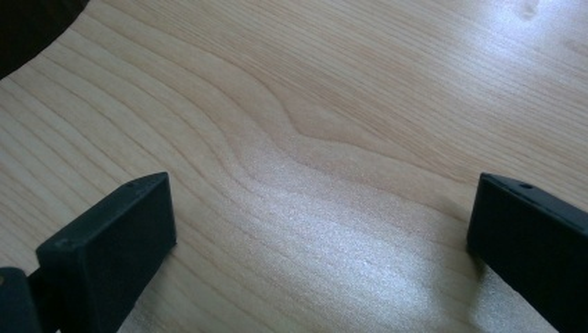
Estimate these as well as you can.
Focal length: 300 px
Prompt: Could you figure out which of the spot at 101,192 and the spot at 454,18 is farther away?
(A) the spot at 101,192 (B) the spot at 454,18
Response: B

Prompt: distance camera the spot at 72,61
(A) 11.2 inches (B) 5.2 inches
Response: B

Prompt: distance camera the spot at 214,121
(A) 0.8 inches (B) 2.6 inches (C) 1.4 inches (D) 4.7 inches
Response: D

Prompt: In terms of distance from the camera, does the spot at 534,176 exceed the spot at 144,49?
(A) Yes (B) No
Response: B

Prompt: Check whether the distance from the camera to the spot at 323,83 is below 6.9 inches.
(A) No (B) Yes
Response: B

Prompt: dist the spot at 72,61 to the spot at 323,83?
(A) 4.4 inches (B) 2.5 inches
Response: A

